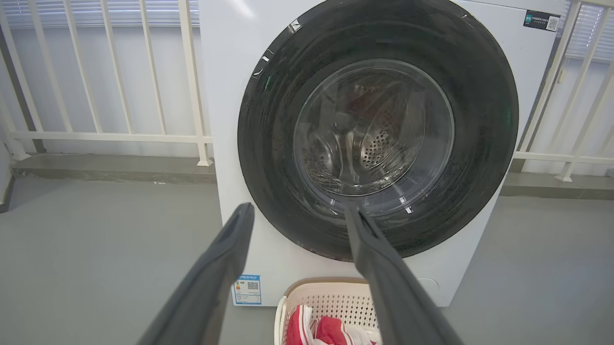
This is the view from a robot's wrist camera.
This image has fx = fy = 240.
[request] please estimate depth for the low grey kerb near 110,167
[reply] Approx. 1211 millimetres.
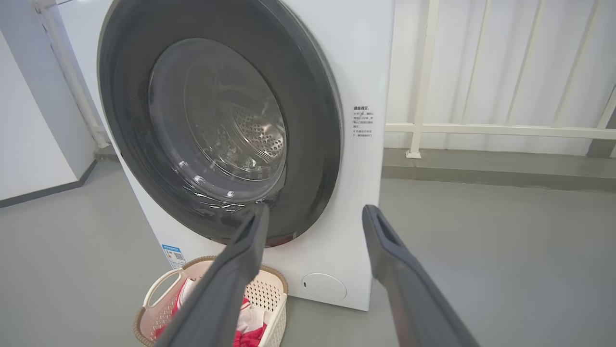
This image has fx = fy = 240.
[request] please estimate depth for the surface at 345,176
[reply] Approx. 399 millimetres.
